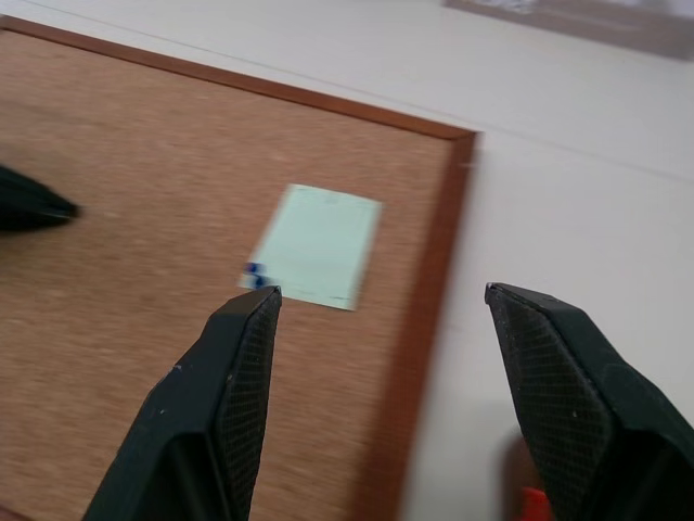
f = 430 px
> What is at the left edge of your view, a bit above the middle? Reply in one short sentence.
It is a dark, tapered object with a pointed end, but I can't tell exactly what it is.
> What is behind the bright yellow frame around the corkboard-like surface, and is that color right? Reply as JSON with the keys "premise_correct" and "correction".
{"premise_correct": false, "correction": "The frame is reddish-brown, not bright yellow, and a white surface lies beyond it."}
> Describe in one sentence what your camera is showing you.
My two black gripper fingers are in front of a brown, wood-framed board with a pale green sheet of paper on it, next to a plain white surface.
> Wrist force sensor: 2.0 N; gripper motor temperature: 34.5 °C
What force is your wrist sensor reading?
2.0 N
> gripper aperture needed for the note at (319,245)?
The breadth of the note at (319,245) is about 5.2 centimeters.
